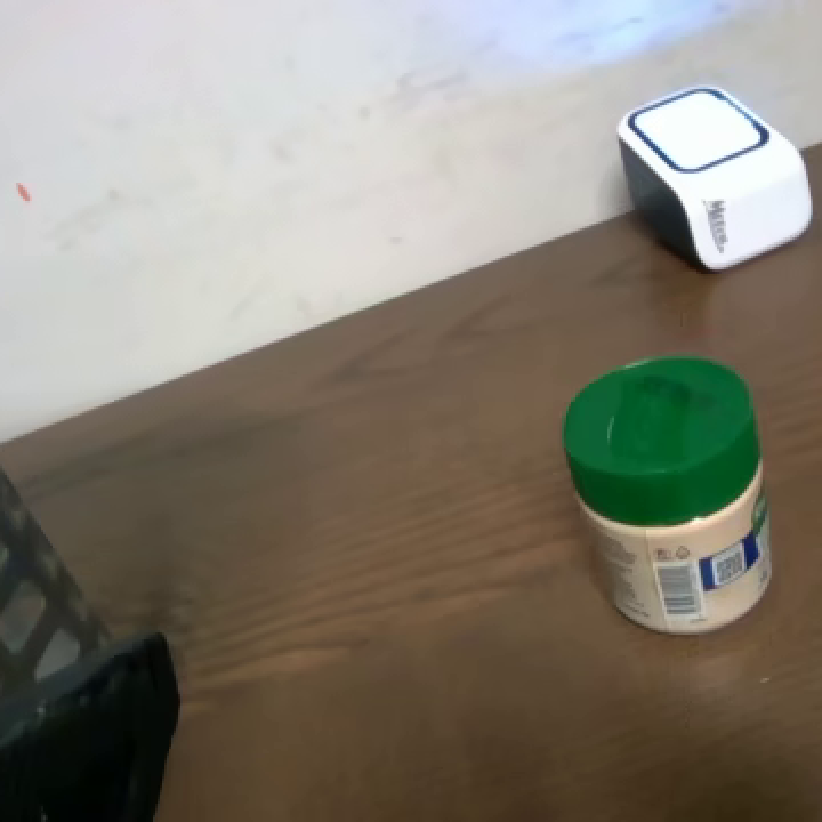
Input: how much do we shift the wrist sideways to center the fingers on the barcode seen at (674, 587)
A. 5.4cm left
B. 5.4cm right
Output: B. 5.4cm right
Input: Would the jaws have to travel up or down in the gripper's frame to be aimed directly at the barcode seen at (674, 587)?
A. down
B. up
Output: A. down
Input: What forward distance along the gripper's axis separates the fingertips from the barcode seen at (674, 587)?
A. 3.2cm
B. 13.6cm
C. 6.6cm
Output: B. 13.6cm
